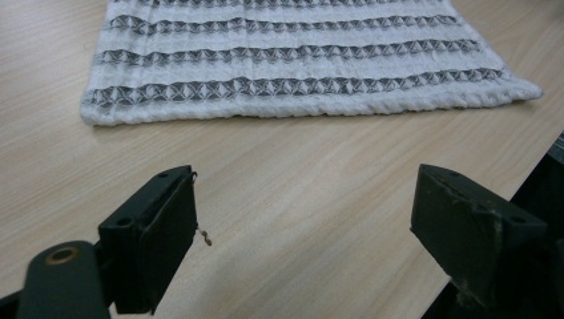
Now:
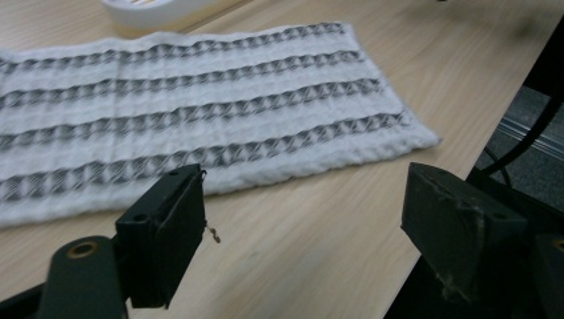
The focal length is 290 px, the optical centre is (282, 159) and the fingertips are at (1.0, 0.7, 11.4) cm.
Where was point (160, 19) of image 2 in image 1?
out of view
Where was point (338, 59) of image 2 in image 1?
[438, 21]
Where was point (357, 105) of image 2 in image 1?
[459, 60]
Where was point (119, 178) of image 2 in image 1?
[262, 92]
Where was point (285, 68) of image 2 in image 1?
[390, 25]
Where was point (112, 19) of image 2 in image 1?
out of view
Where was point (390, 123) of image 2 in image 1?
[492, 77]
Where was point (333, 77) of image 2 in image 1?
[435, 36]
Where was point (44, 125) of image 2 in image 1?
[190, 49]
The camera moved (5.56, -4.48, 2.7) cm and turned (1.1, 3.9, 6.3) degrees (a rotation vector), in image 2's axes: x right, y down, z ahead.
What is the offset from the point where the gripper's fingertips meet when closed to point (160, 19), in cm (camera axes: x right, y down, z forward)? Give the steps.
Same point in image 1: out of view, so can't triangulate
Depth by eye ≈ 21.9 cm
Right of the camera ≈ -9.3 cm
Down from the camera ≈ -10.7 cm
Offset = (right, down, depth) - fingertips = (-9.3, -10.7, 21.9) - (1.0, 0.7, 11.4) = (-10.3, -11.4, 10.5) cm
Between the fingers? no
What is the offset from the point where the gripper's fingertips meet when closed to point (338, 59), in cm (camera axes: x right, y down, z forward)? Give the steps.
Same point in image 1: (438, 21)
Lens distortion: small
Without the rotation = (438, 21) rotated by (-1.1, -3.9, -6.3) degrees = (397, 17)
Disparity in x = 397 - 338 = 59 px
Pixels from centre = 397 - 282 = 115 px
Depth = (focal length · move right - pixels from centre · move ahead) / disparity = (290 · 5.56 - 115 · 2.7) / 59 = (1612.4 - 310.5) / 59 = 1301.9 / 59 = 22.1 cm
Right of the camera = (x - centre x) · depth / focal length = (338 - 282) · 22.1 / 290 = 4.3 cm
Down from the camera = (y - centre y) · depth / focal length = (59 - 159) · 22.1 / 290 = -7.6 cm
Offset = (right, down, depth) - fingertips = (4.3, -7.6, 22.1) - (1.0, 0.7, 11.4) = (3.3, -8.3, 10.7) cm
Between the fingers? no
